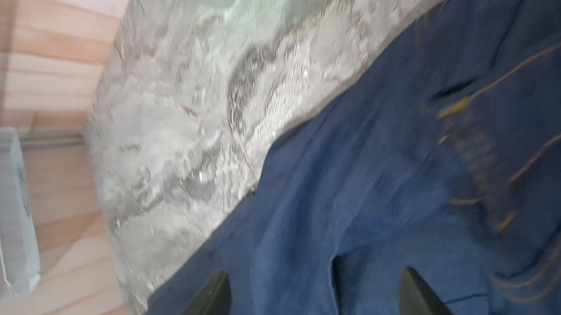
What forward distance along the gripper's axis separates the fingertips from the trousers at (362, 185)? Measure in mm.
Approx. 84mm.
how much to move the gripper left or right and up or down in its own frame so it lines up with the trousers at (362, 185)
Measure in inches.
Move the gripper 1.4in to the right and 1.0in down.
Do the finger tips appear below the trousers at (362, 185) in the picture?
Yes.
